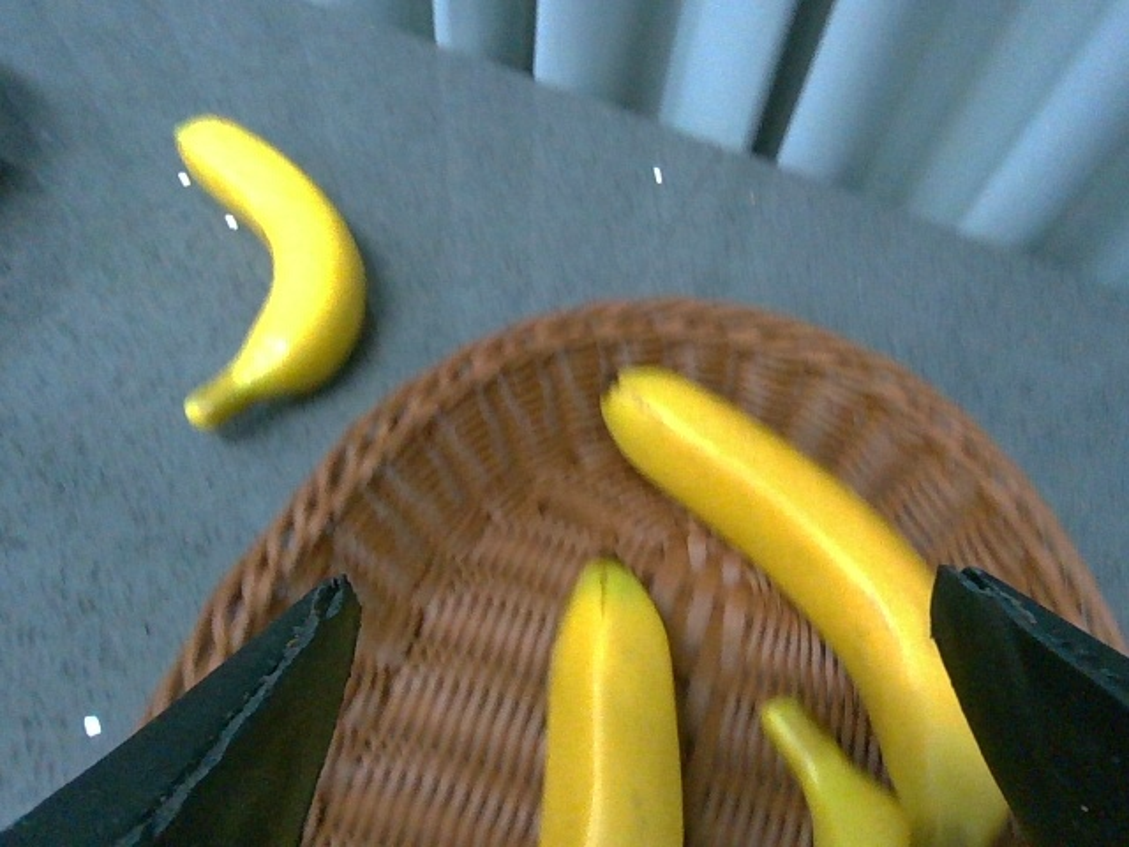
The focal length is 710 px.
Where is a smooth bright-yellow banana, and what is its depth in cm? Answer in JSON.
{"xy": [613, 766], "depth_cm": 19.4}
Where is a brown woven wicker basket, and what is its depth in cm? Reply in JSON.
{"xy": [464, 502], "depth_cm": 26.4}
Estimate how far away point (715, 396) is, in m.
0.275
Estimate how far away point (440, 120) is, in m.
0.434
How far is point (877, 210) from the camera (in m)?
0.420
